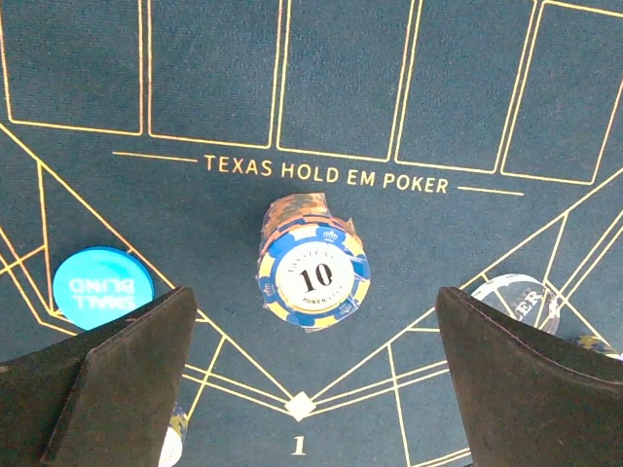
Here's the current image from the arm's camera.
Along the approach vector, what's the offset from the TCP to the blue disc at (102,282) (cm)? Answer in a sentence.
The along-axis distance from the fingertips to the blue disc at (102,282) works out to 4.2 cm.

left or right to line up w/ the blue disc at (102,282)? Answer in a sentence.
With the gripper as reference, the blue disc at (102,282) sits to the left.

